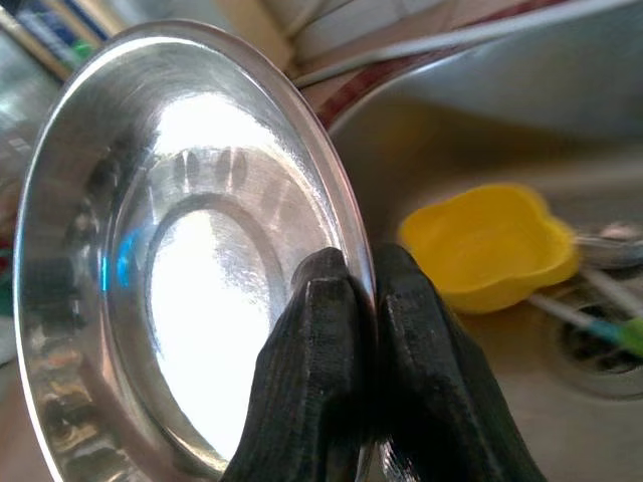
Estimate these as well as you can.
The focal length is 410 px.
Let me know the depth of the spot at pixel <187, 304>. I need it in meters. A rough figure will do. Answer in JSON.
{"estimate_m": 0.16}
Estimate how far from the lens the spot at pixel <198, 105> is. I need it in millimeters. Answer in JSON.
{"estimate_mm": 138}
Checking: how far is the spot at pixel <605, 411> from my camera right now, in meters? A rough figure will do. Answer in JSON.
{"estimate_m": 0.25}
